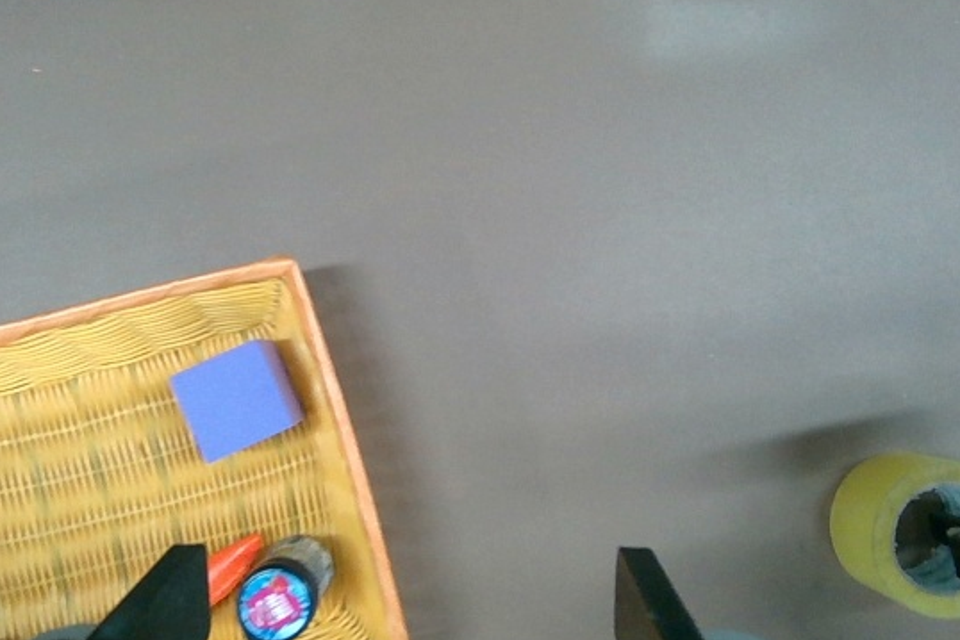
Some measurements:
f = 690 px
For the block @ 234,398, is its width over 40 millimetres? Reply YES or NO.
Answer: YES
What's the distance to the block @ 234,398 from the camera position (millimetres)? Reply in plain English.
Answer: The range from the camera to the block @ 234,398 is 434 millimetres.
